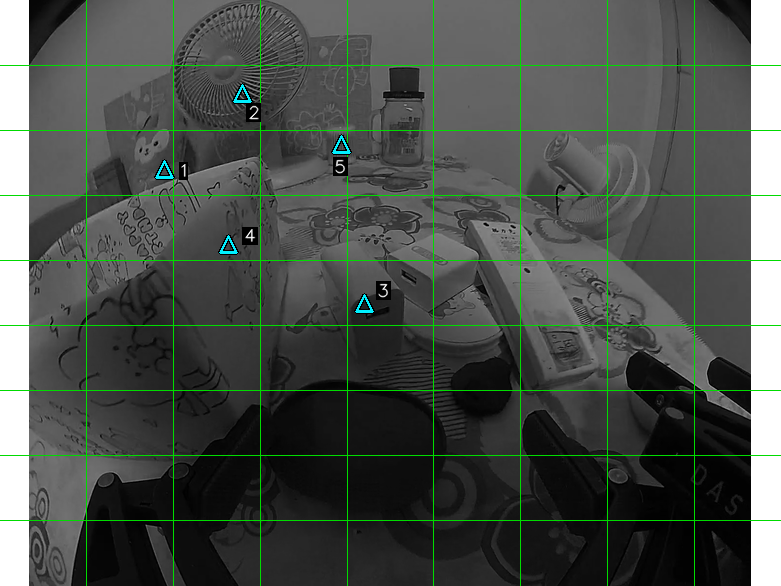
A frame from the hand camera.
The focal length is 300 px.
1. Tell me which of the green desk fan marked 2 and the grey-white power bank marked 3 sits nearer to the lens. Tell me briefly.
It looks like the grey-white power bank is nearer.
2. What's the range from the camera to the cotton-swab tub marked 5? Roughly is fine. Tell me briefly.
51 cm or so.
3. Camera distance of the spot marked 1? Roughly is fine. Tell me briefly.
Its depth is about 40 cm.
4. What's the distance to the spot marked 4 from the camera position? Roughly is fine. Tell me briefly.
Depth: 11 cm.
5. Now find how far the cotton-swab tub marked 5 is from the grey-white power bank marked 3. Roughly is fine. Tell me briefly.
Around 48 cm, point to point.
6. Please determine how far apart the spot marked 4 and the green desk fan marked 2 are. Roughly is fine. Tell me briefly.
Roughly 35 cm in a straight line.
